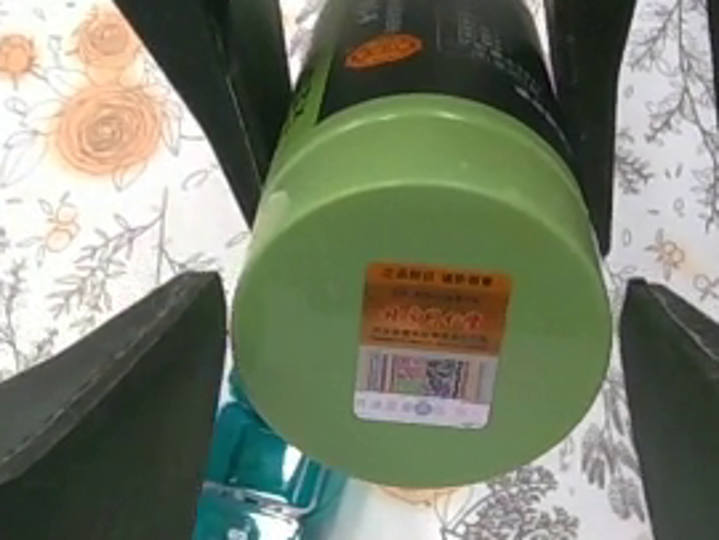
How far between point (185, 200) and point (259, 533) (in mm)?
131

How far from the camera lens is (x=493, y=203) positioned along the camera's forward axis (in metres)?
0.123

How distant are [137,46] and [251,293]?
31.4 cm

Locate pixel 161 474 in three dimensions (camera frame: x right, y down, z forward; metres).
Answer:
(-0.023, 0.023, 0.124)

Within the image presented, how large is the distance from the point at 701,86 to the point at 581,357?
0.285 metres

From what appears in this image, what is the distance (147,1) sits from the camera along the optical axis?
6.05 inches

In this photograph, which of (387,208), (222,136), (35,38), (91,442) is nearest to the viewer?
(91,442)

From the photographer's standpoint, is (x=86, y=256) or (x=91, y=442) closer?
(x=91, y=442)

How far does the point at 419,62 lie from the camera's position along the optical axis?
0.500 feet

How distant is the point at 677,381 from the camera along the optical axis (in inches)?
4.64

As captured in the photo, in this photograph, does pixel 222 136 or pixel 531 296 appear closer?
pixel 531 296

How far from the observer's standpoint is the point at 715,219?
369mm

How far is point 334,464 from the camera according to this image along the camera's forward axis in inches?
5.82

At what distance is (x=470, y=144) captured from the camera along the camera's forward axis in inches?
5.14

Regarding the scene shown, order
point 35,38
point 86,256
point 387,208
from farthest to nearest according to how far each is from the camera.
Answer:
point 35,38 → point 86,256 → point 387,208

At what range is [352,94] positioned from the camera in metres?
0.148

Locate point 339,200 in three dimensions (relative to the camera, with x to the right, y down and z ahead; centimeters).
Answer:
(-0.2, -0.8, 12.4)

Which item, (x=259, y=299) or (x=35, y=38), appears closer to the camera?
(x=259, y=299)

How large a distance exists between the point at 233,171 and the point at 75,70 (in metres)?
0.269

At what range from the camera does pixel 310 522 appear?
331 millimetres

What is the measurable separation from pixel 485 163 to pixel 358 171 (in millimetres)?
16

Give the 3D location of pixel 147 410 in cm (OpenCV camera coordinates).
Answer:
(-2.3, 1.5, 11.8)

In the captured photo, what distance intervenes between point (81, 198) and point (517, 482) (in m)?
0.191
